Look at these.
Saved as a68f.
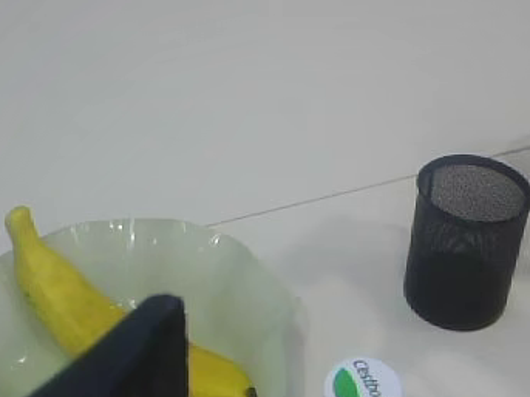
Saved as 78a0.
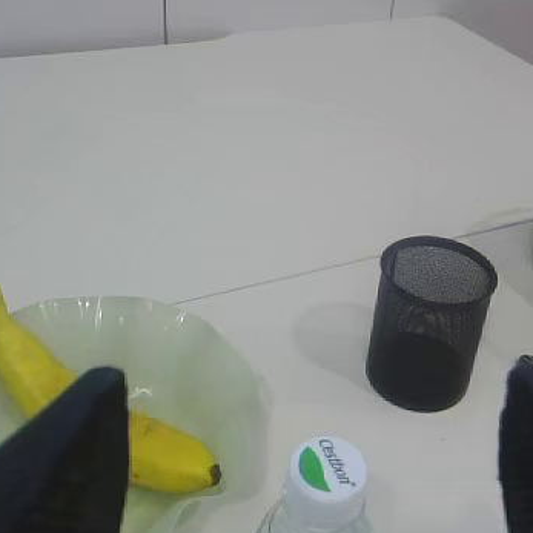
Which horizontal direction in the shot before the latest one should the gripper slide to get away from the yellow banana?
Right
